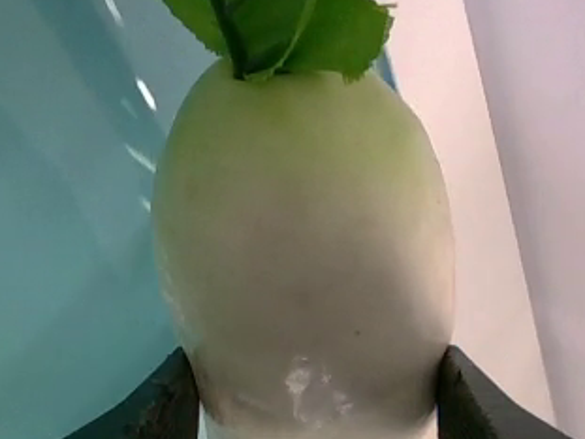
> does the camera sit more than 6 centimeters from the radish at pixel (307,328)
Not visible? Then just say "null".
Yes.
